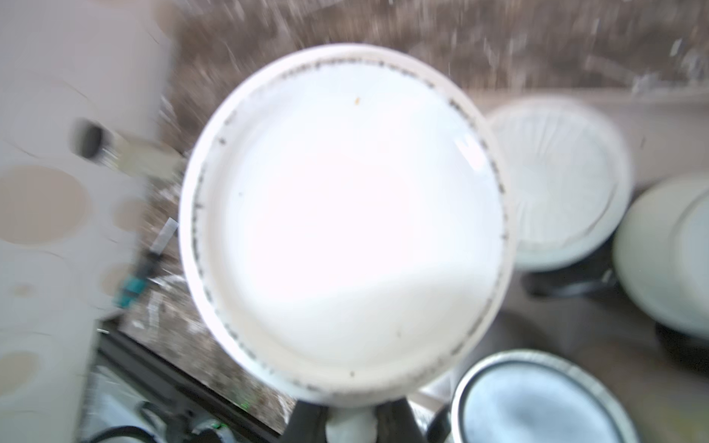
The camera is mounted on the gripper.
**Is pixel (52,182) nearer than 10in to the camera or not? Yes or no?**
no

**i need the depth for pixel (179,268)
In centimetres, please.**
about 38.3cm

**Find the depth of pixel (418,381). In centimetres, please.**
about 6.0cm

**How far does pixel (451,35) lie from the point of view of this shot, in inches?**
about 10.2in

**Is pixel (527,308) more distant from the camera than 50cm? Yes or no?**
no

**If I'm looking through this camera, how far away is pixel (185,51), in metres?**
about 0.415m

